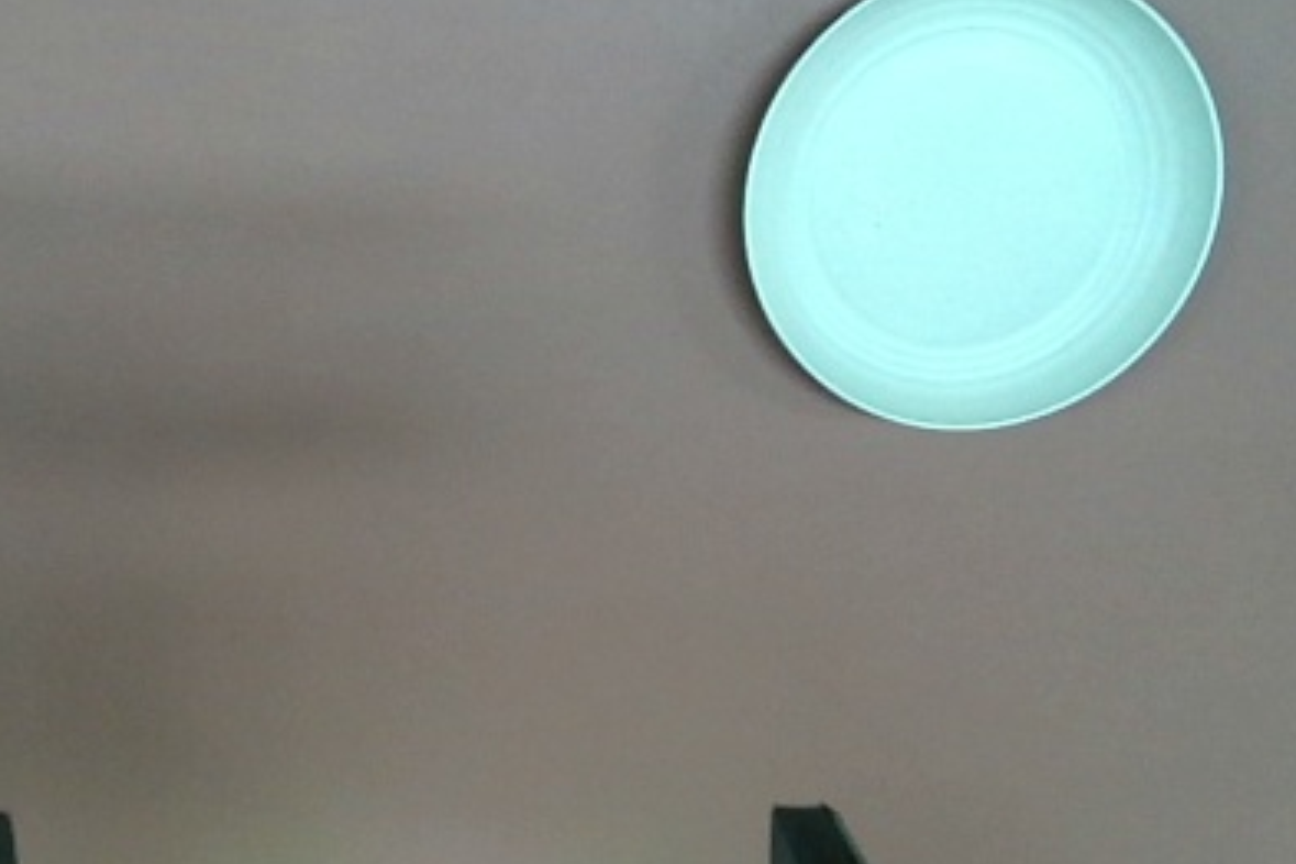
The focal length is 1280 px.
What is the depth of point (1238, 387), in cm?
64.0
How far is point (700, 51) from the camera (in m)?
0.603
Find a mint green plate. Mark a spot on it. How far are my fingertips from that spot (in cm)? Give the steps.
Where the fingertips would meet: at (395, 832), depth ≈ 16.4 cm
Mint green plate: at (987, 166), depth ≈ 61.1 cm
Forward = object depth − fingertip depth = 61.1 − 16.4 = 44.7 cm
Right of the fingertips ≈ 25.4 cm
Down from the fingertips ≈ -15.6 cm
Distance = √(forward² + right² + down²) = √(44.7² + 25.4² + (-15.6)²) = 53.7 cm
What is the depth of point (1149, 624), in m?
0.678
